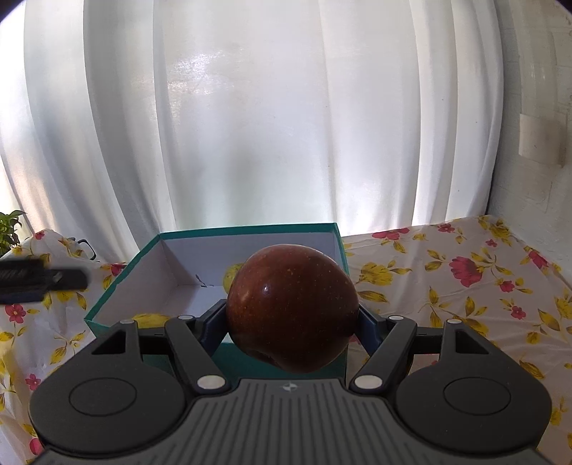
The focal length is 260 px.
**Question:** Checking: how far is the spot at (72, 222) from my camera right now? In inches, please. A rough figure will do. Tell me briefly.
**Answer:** Maybe 19 inches.

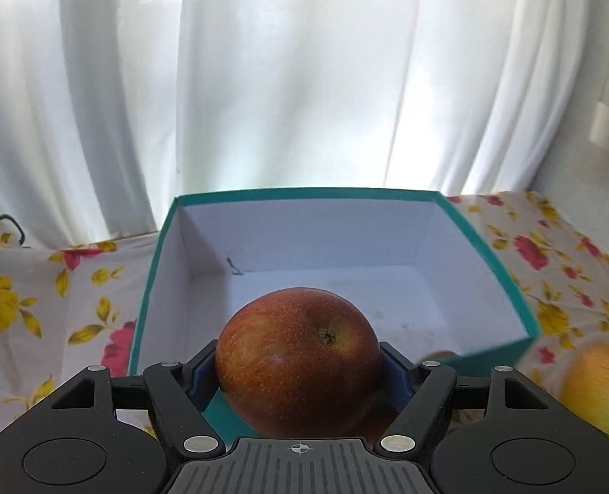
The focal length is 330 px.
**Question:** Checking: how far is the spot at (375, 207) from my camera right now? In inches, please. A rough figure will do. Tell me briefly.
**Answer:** Maybe 14 inches.

